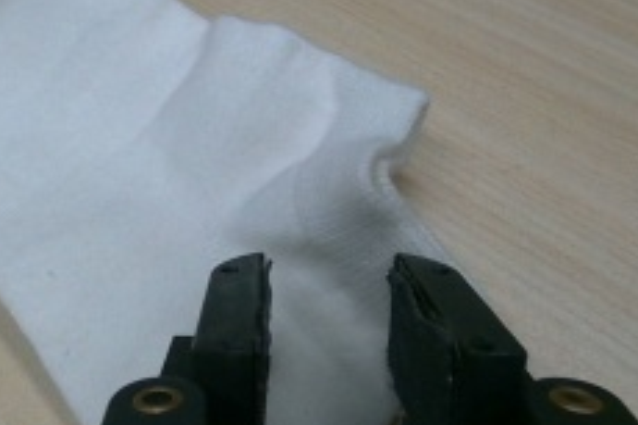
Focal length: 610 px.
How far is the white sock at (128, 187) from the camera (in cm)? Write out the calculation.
Real size ≈ 8.6 cm
Edges: (44, 364), (207, 23)
Size in pixels = √((207 - 44)² + (364 - 23)²) = 378 px
Distance = focal length · real size / size in pixels = 610 · 8.6 / 378 = 13.9 cm
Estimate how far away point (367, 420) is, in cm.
9.3
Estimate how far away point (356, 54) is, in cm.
15.1
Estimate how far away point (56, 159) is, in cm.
13.1
